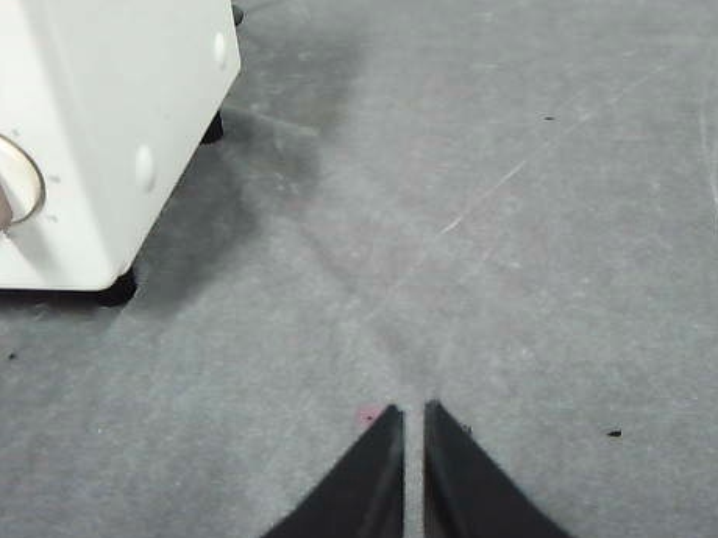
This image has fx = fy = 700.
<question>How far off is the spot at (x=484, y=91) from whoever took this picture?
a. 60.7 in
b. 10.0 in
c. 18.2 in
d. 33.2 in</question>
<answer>c</answer>
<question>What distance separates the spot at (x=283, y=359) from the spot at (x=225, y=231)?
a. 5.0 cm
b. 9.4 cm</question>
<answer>b</answer>
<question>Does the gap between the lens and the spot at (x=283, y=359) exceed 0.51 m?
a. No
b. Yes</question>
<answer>a</answer>
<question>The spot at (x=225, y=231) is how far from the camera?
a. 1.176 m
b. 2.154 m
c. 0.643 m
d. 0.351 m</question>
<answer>d</answer>
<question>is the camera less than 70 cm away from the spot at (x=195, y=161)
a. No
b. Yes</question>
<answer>b</answer>
